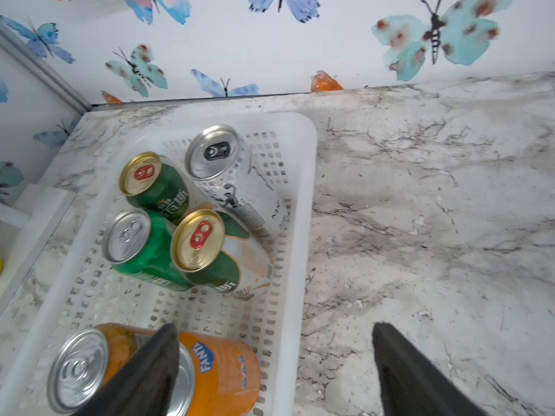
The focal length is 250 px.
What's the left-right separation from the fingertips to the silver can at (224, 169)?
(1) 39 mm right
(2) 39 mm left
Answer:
2
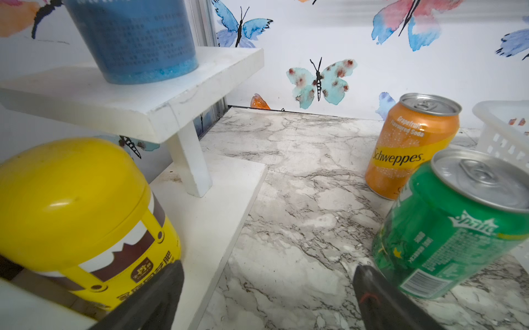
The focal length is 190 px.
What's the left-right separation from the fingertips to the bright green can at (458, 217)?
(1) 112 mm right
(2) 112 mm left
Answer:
1
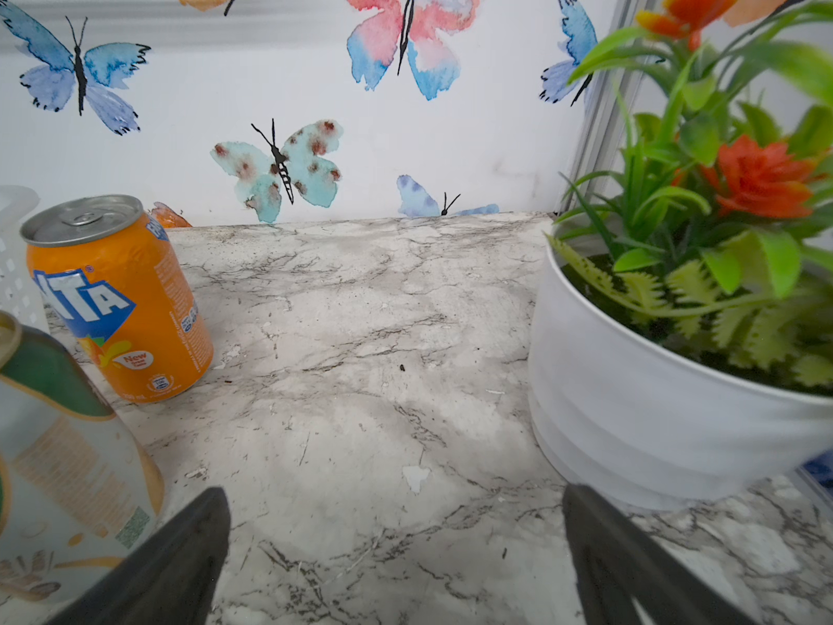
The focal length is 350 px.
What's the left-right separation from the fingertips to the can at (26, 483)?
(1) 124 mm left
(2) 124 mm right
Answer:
1
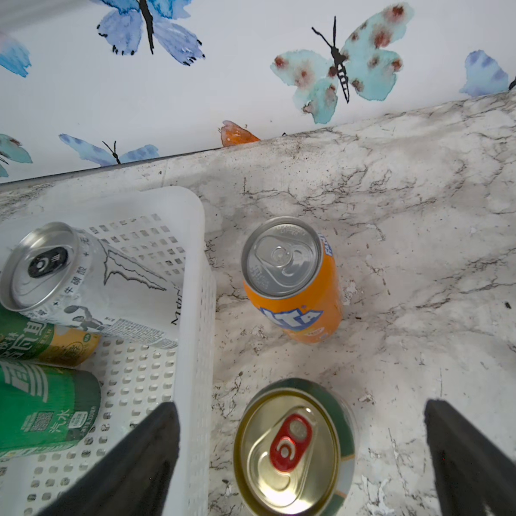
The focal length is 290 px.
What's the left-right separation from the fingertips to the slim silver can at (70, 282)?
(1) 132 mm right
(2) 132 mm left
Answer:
2
